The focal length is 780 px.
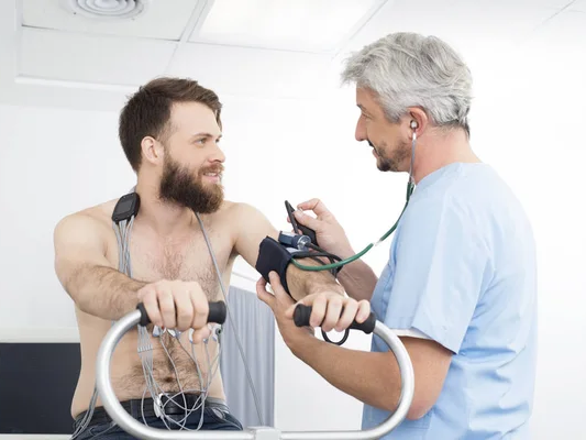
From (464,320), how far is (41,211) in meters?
3.32

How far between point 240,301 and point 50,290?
1314 mm

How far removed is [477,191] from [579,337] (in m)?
3.49

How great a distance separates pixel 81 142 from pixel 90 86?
411mm

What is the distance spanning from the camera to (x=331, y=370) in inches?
53.8

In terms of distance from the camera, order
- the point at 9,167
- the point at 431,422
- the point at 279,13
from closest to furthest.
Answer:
the point at 431,422
the point at 279,13
the point at 9,167

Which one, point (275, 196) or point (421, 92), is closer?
point (421, 92)

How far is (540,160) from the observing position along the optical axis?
4.73 meters

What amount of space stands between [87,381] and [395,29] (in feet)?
7.34

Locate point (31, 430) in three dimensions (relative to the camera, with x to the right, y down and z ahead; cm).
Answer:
(-109, 88, 323)

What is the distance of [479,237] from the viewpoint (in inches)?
54.7

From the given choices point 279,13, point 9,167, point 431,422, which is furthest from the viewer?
point 9,167

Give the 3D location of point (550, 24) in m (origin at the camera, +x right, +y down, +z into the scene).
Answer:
(1.12, -0.85, 3.42)

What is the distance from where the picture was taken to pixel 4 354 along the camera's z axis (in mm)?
3259

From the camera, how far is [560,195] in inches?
185

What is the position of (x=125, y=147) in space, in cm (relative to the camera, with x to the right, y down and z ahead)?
(-49, -21, 230)

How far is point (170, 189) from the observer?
2074 millimetres

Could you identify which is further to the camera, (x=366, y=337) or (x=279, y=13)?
(x=366, y=337)

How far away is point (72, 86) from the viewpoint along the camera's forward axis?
401 centimetres

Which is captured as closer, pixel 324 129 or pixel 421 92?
pixel 421 92

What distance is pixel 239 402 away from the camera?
326cm

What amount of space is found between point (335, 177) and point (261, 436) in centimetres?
377

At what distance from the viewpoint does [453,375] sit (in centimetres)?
140
